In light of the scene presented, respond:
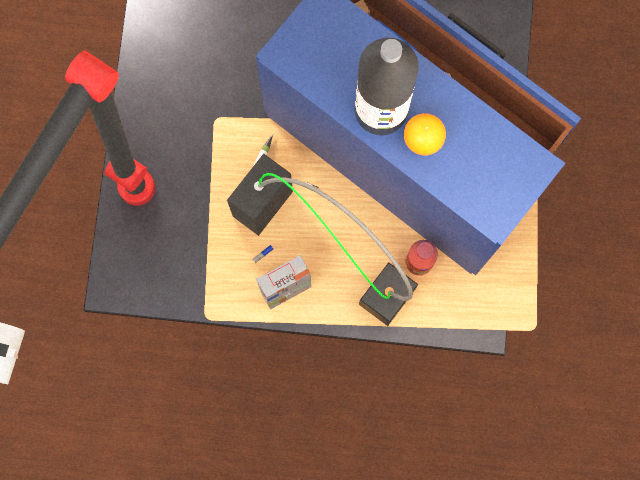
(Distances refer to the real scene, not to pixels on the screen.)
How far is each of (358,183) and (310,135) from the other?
142 mm

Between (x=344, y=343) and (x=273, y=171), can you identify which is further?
(x=344, y=343)

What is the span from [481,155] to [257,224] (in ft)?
1.487

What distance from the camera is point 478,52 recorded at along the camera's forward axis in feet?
6.986

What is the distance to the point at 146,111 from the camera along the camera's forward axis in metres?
2.434

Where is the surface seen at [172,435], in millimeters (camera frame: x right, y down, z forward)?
(-369, 488, 3150)

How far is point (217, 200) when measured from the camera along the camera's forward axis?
2.402m

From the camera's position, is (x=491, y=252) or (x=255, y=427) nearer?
(x=491, y=252)

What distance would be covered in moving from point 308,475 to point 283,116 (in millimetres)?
1143

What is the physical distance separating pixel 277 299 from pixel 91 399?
1.051m

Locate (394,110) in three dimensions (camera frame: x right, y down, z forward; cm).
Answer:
(11.4, -19.8, 193.1)

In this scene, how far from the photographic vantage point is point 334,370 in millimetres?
3177

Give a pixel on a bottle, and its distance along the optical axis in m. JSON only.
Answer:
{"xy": [421, 257], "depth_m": 2.247}

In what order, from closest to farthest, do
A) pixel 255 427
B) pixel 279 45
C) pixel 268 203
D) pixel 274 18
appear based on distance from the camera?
pixel 279 45
pixel 268 203
pixel 274 18
pixel 255 427

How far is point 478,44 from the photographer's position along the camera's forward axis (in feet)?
6.947

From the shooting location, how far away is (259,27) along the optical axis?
8.081 feet

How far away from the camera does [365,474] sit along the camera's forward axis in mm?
3133

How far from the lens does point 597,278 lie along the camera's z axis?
3217 mm
